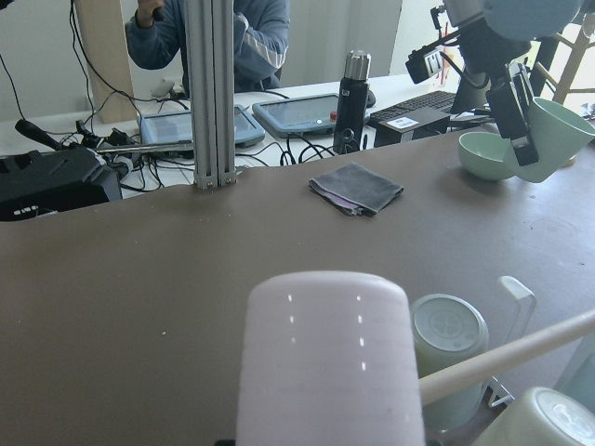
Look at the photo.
[INFO] point column 10, row 424 observed depth: 422 mm
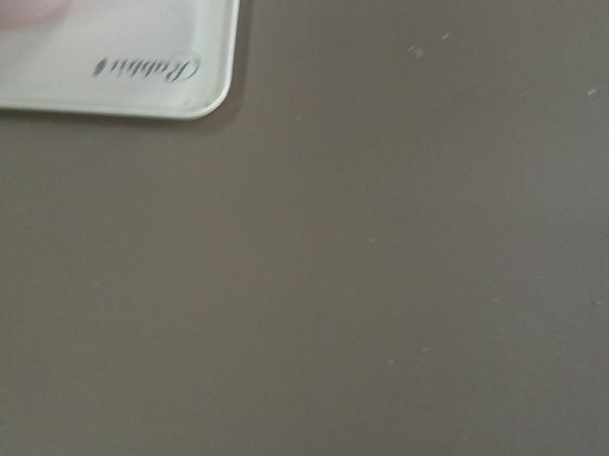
[INFO] point column 509, row 98 observed depth: 402 mm
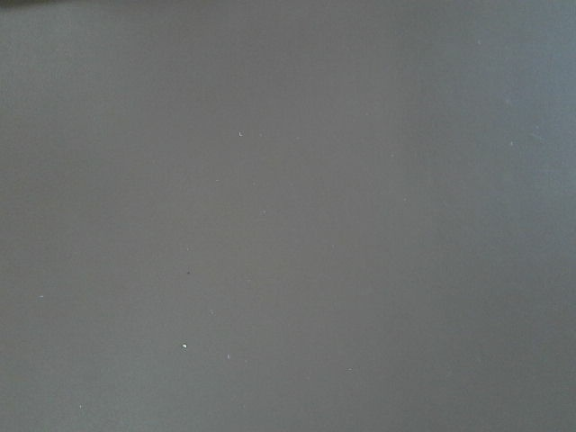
[INFO] point column 400, row 210 observed depth: 347 mm
